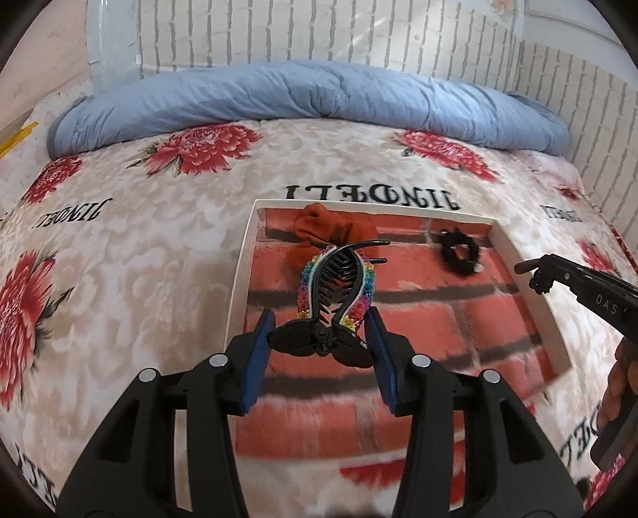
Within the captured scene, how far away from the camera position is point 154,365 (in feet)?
0.50

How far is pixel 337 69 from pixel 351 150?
34.4cm

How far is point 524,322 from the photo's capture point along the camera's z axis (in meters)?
0.21

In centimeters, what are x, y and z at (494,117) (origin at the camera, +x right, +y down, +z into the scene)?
(58.0, -45.0, 56.5)

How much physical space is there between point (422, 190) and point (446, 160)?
196 millimetres

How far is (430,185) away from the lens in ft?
1.25

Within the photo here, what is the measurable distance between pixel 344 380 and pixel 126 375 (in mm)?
184

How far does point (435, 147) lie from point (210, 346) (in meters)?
0.62

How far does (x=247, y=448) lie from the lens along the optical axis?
0.12 metres

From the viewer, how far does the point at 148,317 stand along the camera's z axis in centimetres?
18.1

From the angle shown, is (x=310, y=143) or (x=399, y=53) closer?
(x=310, y=143)

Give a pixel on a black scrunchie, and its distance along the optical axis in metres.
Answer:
(459,249), 0.277 metres

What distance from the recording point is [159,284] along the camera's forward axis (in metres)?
0.21

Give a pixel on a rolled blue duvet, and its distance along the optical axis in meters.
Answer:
[303, 96], 0.522 meters

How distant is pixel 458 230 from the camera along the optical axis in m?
0.28

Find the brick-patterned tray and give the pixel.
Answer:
(245, 256)

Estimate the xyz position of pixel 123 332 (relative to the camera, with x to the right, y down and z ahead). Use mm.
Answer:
(-180, 73, 166)

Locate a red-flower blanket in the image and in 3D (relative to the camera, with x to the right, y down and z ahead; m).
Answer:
(140, 259), at (-0.202, 0.007, 0.226)

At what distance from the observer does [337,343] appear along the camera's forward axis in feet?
0.32

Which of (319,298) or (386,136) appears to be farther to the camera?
(386,136)

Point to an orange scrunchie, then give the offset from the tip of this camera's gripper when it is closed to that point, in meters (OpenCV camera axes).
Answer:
(331,229), offset (0.012, -0.057, 0.097)

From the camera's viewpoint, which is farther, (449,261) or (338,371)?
(449,261)
